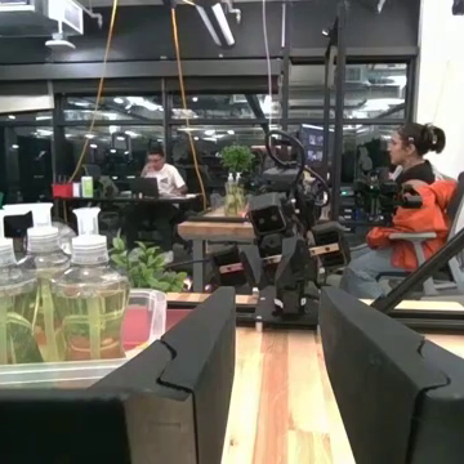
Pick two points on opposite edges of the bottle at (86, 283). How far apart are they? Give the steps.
True size ~ 5.4 cm
Edges: (52, 285), (128, 281)
Apparent size = sqrt((128 - 52)**2 + (285 - 281)**2) = 76 px
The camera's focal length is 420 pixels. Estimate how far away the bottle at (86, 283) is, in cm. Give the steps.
Distance = focal length * true size / apparent size = 420 * 5.4 / 76 = 29.8 cm
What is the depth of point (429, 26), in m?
3.825
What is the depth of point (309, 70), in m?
3.594
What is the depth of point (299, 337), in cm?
70.0
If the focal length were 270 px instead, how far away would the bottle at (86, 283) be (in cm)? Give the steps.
Distance = focal length * true size / apparent size = 270 * 5.4 / 76 = 19.2 cm
